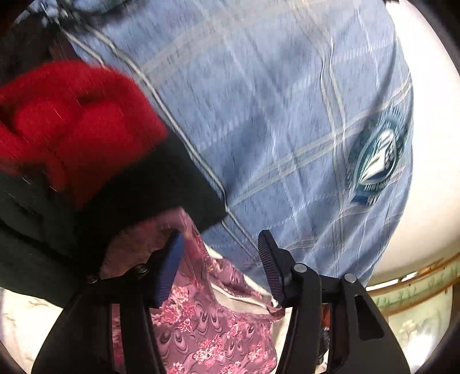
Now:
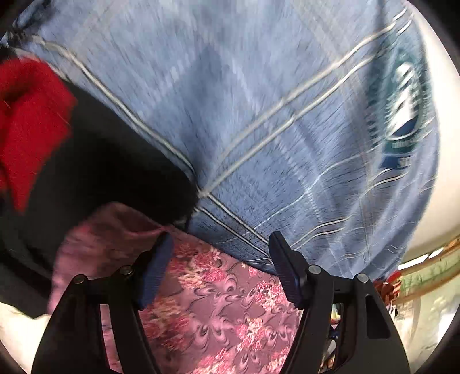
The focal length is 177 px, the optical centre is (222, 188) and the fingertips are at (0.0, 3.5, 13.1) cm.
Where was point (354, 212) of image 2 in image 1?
[326, 234]
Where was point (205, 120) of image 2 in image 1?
[245, 164]
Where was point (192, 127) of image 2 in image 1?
[234, 166]
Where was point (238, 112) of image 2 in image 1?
[264, 160]
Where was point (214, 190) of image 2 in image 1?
[232, 207]
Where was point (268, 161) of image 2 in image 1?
[273, 192]
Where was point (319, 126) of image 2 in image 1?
[312, 173]
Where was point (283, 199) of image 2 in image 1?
[277, 218]
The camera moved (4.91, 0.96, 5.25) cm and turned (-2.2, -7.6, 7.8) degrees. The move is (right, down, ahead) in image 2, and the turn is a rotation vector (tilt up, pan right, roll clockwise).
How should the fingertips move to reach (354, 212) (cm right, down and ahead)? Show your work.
Match in image 1: (326, 234)
Lens distortion: too large to triangulate
Depth: about 20.0 cm
Right of the camera: about 18.8 cm
Down from the camera: about 3.5 cm
Offset = (right, down, depth) - fingertips = (18.8, 3.5, 20.0) - (0.0, 3.5, 13.1) = (18.8, 0.0, 6.9) cm
Between the fingers? no
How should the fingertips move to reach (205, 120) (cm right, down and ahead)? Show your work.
Match in image 1: (245, 164)
Lens distortion: small
Corrected for the turn = (245, 164) rotated by (2.2, 7.6, -7.8) degrees = (265, 152)
Disparity in x = 265 - 205 = 60 px
Pixels from centre = 265 - 222 = 43 px
Depth = (focal length * move right - pixels from centre * move ahead) / disparity = (177 * 4.91 - 43 * 5.25) / 60 = (869.07 - 225.75) / 60 = 643.32 / 60 = 10.7 cm
Right of the camera: about -1.1 cm
Down from the camera: about -4.4 cm
Offset = (right, down, depth) - fingertips = (-1.1, -4.4, 10.7) - (0.0, 3.5, 13.1) = (-1.1, -7.9, -2.4) cm
Between the fingers? no
